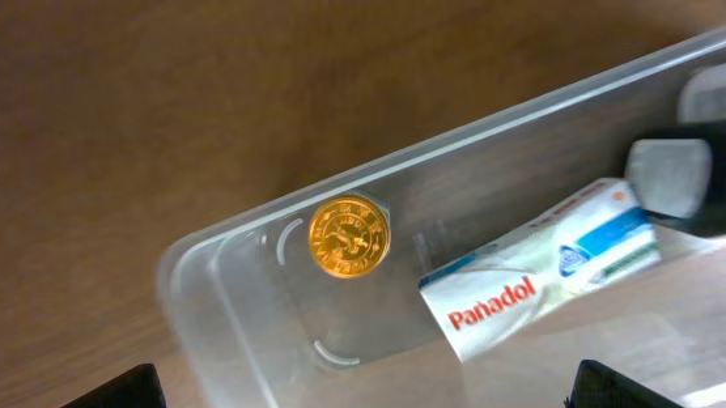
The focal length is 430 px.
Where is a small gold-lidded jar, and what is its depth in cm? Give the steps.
Position in the image: (348, 224)
Endpoints: (349, 195), (349, 277)
Size in the image = 277 - 195 = 82 px
Physical size ~ 4.2 cm
Depth = focal length * physical size / size in the image = 430 * 4.2 / 82 = 22.0 cm
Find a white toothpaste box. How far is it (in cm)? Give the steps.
Position in the image: (586, 243)
Endpoints: (439, 324), (643, 211)
Size in the image = sqrt((643 - 439)**2 + (324 - 211)**2) = 233 px
Physical size ~ 12.1 cm
Depth = focal length * physical size / size in the image = 430 * 12.1 / 233 = 22.3 cm
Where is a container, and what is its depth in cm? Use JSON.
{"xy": [342, 391], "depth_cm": 28.4}
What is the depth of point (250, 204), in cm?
26.3
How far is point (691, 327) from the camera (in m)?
0.265
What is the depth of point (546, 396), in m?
0.278
